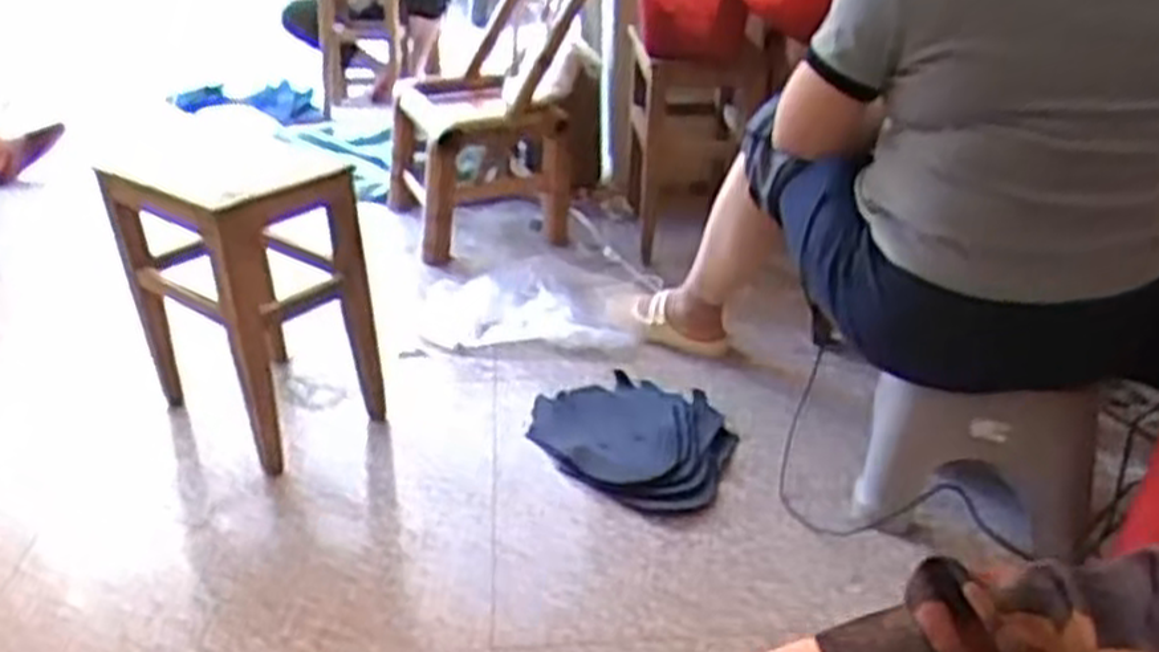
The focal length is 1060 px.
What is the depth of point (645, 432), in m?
1.539
